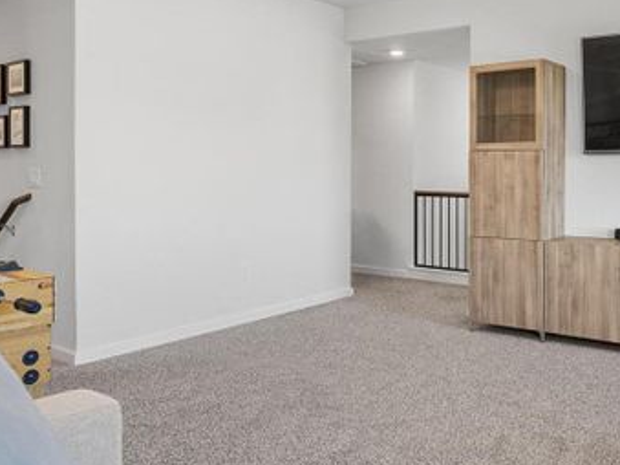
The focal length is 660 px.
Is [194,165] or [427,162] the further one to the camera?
[427,162]

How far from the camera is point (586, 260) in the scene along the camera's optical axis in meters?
4.04

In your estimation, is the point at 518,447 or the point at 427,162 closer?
the point at 518,447

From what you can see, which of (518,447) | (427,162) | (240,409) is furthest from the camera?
(427,162)

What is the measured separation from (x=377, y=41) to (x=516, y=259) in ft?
8.09

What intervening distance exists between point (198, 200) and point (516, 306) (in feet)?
7.63

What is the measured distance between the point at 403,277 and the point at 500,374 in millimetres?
3494

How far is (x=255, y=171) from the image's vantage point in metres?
5.20

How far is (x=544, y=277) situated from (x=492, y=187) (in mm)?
716

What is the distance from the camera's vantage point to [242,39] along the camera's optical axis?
197 inches

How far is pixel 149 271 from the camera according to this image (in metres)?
4.59

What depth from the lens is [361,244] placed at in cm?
774

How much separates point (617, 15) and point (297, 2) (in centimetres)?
254

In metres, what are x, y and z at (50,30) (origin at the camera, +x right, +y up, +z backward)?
(-1.53, 1.26, -4.33)

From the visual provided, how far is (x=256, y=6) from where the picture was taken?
5072mm

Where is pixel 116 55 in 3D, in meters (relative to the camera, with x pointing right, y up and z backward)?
(-1.14, 1.11, -4.31)

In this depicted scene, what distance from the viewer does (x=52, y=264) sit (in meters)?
4.41

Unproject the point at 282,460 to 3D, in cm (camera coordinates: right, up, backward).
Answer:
(-7, -88, -275)

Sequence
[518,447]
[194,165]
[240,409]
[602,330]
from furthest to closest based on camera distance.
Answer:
1. [194,165]
2. [602,330]
3. [240,409]
4. [518,447]

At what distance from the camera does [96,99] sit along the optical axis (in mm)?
4245

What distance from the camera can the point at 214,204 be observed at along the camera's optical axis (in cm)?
494

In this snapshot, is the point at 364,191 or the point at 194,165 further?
the point at 364,191

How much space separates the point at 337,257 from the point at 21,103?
2696 millimetres
